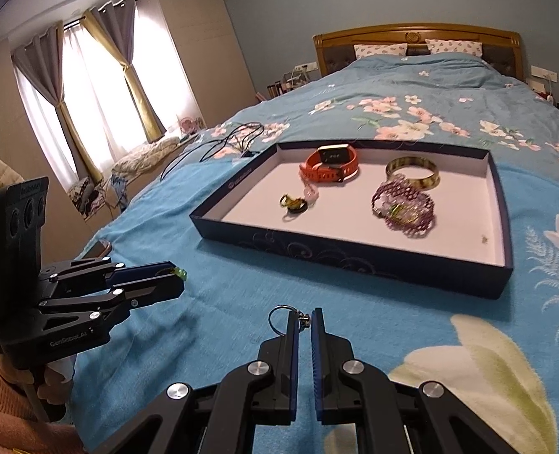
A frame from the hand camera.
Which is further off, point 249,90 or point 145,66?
Point 249,90.

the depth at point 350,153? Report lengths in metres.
0.31 meters.

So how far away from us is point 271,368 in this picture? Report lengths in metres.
0.08 meters.

